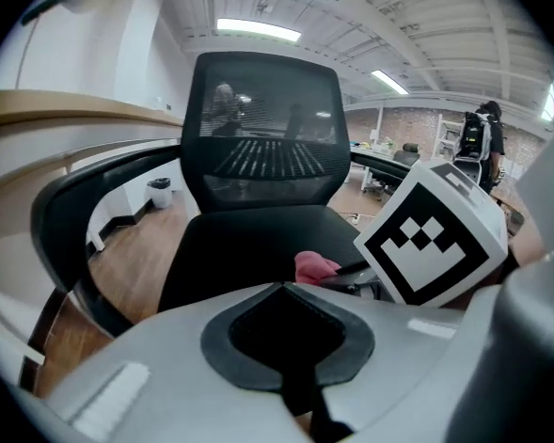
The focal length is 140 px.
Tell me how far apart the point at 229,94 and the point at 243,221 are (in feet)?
1.214

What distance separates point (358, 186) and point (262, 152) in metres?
2.838

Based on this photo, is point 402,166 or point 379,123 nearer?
point 402,166

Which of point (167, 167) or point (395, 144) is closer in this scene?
point (167, 167)

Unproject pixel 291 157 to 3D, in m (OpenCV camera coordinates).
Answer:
(0.041, -0.189, 0.395)

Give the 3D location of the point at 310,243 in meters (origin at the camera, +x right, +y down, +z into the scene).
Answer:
(0.084, 0.054, 0.345)

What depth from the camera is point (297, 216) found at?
446 mm

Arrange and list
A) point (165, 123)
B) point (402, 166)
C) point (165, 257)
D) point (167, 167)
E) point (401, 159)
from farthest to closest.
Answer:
point (401, 159) → point (167, 167) → point (165, 257) → point (165, 123) → point (402, 166)

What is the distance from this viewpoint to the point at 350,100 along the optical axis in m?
3.835

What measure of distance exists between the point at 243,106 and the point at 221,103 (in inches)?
2.37

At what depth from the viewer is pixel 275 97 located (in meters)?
0.338

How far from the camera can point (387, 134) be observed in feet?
11.007

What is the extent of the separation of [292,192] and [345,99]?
6.102 meters

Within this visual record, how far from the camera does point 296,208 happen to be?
0.492 m

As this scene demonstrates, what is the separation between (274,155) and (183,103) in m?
3.796

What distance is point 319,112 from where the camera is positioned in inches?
14.45

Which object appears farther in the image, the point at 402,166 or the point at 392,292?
the point at 402,166

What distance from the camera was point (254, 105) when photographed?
0.332 metres

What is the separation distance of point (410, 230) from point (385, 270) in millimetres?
29

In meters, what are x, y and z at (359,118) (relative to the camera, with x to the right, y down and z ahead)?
(2.943, -3.652, 3.936)

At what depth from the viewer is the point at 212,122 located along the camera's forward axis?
1.007ft

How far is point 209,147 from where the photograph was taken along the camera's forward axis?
0.316 metres

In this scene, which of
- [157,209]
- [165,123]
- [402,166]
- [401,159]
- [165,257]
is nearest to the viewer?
[402,166]
